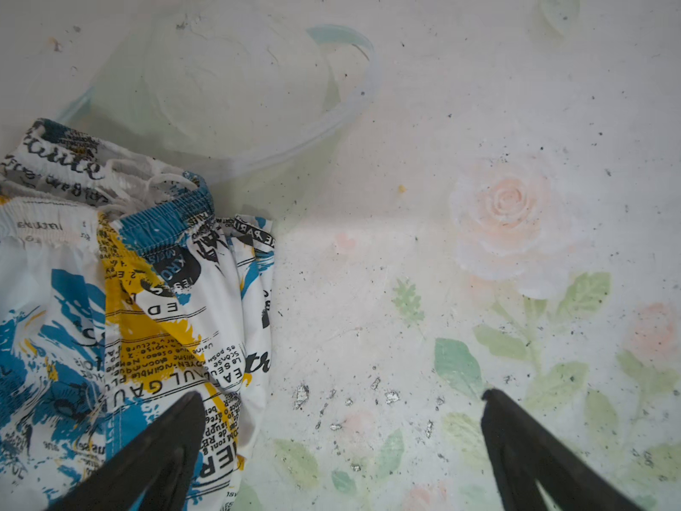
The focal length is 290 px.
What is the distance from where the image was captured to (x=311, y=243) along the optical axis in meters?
0.225

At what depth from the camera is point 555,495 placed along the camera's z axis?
0.070 meters

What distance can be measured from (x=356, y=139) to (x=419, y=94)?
0.205ft

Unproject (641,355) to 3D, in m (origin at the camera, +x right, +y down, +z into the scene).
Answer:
(0.240, 0.074, 0.227)

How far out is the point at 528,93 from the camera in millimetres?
229

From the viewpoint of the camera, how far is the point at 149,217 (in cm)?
17.6

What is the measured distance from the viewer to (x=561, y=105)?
229 mm

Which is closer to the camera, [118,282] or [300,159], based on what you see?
[118,282]

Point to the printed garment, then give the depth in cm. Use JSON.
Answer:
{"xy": [79, 331], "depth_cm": 17.8}

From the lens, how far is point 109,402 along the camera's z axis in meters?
0.160

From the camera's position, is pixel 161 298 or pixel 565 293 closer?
pixel 161 298

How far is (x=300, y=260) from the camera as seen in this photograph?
0.225 meters

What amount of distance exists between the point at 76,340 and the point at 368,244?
195mm

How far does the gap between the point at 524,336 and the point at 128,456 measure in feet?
0.821

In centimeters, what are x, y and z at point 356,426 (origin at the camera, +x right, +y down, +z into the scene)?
(1.3, 12.2, 22.3)

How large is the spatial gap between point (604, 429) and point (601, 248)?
0.133 meters

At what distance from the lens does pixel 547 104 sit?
0.229 metres
